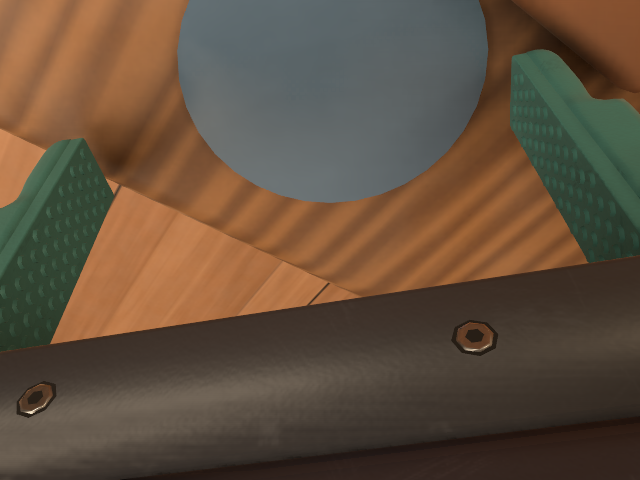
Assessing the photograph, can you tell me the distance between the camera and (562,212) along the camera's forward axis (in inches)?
4.68

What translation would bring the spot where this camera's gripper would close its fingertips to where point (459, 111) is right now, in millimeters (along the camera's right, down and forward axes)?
(44, -6, 4)

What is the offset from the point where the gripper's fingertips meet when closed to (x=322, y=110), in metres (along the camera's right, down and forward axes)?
(0.007, -0.006, 0.003)

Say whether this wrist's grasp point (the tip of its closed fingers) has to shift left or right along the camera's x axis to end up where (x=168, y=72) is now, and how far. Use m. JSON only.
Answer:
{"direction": "left", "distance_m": 0.033}

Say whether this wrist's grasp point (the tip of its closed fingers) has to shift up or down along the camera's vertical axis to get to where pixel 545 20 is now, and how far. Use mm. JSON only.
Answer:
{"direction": "up", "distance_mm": 22}

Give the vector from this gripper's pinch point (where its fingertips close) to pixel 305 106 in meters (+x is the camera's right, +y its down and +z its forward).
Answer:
(0.002, -0.007, 0.002)

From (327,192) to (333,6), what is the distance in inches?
2.15

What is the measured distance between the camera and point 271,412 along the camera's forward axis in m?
0.058

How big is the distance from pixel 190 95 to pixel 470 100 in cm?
7.5

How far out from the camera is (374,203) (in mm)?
176

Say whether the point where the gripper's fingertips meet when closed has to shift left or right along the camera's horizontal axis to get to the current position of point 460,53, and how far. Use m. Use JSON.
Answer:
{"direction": "right", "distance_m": 0.042}

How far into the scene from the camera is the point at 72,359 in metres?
0.069

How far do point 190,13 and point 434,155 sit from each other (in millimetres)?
76

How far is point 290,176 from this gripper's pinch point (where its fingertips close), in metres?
0.020

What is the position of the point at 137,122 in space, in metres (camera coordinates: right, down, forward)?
(-0.051, -0.033, 0.156)

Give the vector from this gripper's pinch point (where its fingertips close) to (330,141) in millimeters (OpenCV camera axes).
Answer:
(9, 1, 9)

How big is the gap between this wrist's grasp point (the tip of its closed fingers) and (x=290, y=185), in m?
0.023

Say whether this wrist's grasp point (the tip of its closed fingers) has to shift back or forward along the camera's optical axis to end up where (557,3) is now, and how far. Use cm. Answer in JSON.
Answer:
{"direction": "back", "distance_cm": 2.4}

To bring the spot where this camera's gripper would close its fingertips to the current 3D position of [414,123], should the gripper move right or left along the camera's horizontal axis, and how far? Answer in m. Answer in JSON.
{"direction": "right", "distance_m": 0.032}

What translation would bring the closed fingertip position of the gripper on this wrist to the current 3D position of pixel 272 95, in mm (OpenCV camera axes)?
(-7, -9, 0)
